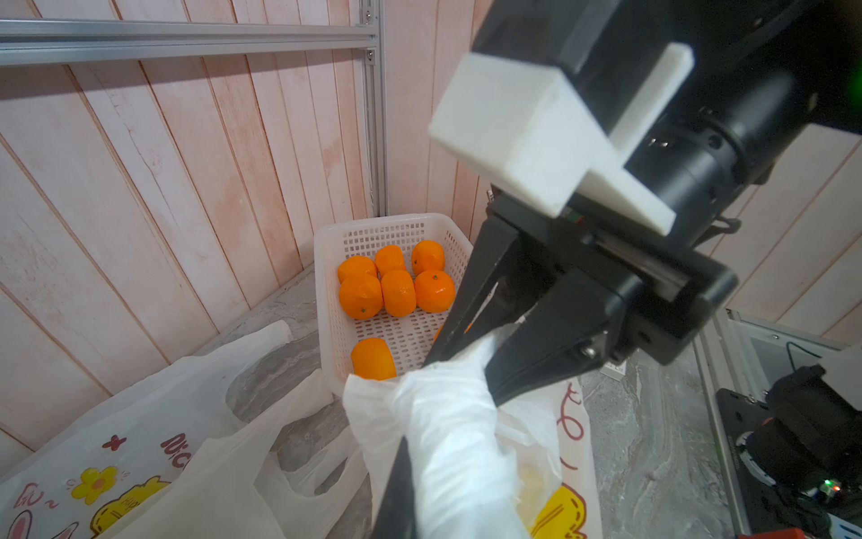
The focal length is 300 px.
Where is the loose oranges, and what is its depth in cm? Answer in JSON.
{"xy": [396, 291], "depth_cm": 49.0}
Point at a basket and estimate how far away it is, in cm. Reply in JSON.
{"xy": [327, 299], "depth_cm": 42.4}
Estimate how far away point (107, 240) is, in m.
0.365
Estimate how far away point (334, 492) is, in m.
0.324
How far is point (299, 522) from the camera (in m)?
0.300
